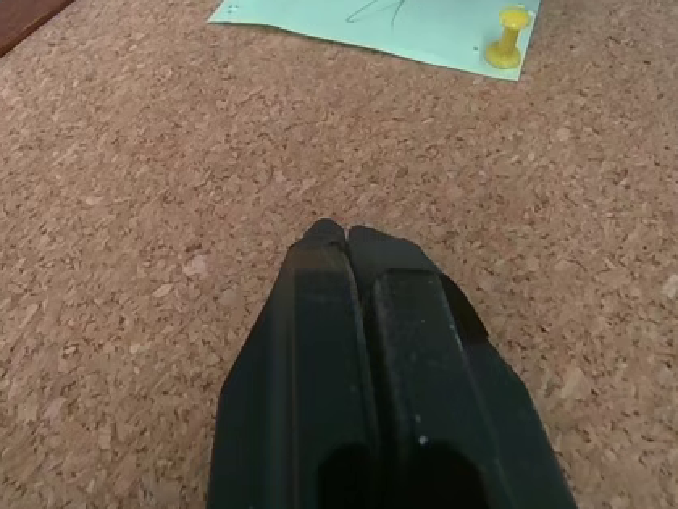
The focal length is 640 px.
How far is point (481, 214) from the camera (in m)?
0.11
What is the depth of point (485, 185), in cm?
11.5
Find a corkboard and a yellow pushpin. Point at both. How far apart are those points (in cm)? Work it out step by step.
Corkboard: pixel (21, 299), depth ≈ 10.6 cm
Yellow pushpin: pixel (502, 54), depth ≈ 13.7 cm
Offset across the image ≈ 10.3 cm
Depth offset = 13.7 − 10.6 = 3.1 cm
Total distance = √(offset across the image² + depth offset²) = √(10.3² + 3.1²) = 10.8 cm
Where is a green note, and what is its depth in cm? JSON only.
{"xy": [418, 4], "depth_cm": 15.3}
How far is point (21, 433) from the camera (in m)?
0.09
